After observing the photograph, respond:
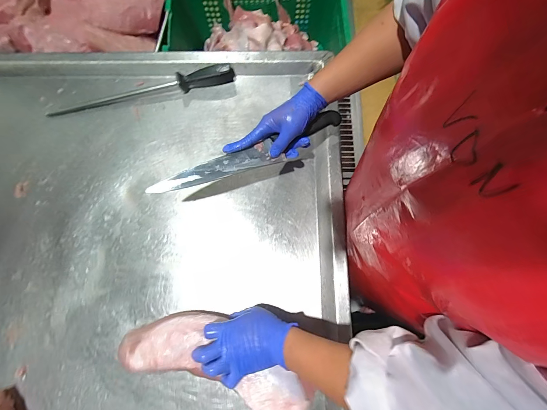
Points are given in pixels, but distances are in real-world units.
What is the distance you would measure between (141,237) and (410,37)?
1.872 ft

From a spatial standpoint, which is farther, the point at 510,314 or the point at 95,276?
the point at 95,276

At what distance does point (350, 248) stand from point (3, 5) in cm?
116.9

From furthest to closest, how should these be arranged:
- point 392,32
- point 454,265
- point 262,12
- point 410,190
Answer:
point 262,12
point 392,32
point 410,190
point 454,265

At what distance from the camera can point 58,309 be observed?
1.705 feet

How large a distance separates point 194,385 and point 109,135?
0.533m

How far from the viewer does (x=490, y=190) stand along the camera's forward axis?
172 mm

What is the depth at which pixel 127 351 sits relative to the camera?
0.437 metres

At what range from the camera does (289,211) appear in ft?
1.830

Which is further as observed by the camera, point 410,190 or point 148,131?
point 148,131

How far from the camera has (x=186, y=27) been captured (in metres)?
0.921

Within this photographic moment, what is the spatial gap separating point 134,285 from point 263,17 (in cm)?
91.0

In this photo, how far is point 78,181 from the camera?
0.571 meters

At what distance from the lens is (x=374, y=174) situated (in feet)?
1.047

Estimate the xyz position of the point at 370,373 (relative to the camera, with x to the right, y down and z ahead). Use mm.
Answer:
(106, 183, 297)

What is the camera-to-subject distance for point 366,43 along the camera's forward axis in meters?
0.411

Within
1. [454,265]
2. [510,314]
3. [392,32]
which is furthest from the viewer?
[392,32]

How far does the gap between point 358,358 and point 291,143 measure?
1.104ft

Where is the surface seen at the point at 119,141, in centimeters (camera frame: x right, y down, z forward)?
(-33.5, -13.7, 59.1)

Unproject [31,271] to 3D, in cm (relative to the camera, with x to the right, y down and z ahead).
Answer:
(-47.7, 13.0, 53.8)

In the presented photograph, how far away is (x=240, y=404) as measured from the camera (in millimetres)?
487

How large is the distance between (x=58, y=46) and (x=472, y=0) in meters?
0.995
